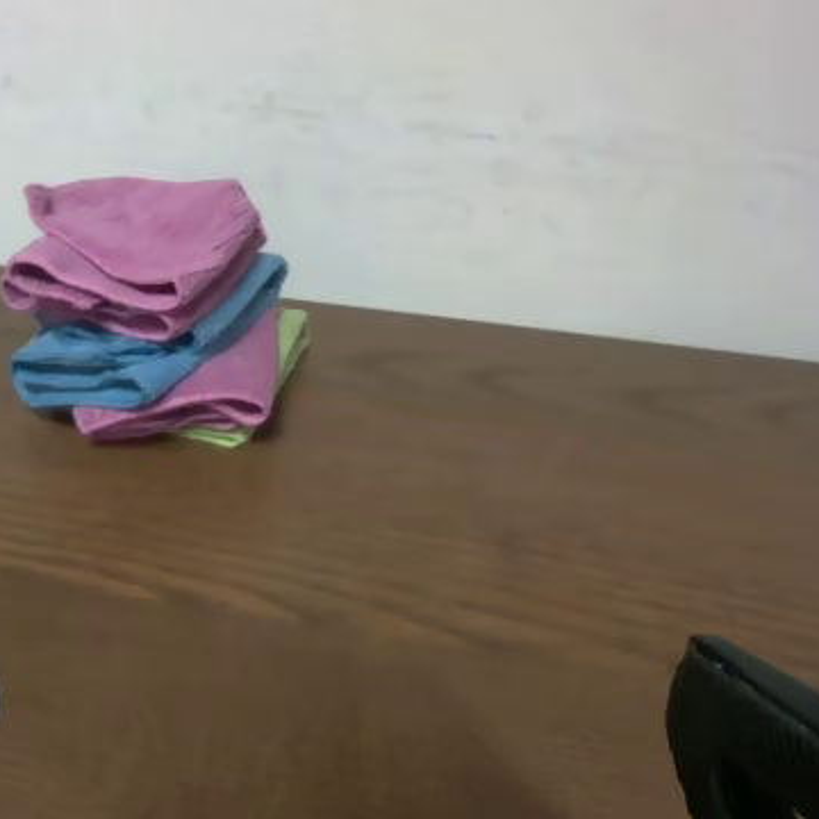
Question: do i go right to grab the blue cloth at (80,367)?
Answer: no

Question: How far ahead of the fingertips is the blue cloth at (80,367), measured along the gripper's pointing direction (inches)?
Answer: Approx. 12.0 in.

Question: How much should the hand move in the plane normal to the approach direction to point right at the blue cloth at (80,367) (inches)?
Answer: 5.3 in left / 3.3 in down.

